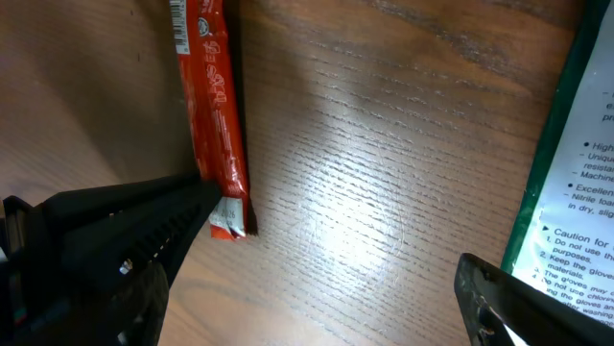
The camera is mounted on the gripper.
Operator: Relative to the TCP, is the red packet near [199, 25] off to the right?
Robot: No.
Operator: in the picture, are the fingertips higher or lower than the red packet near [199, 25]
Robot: Lower.
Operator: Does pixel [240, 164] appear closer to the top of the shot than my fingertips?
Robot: Yes.
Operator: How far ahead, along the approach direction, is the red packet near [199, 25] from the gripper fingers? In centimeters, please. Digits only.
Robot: 10
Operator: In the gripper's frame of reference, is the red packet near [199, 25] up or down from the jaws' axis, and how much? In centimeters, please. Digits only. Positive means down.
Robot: -7
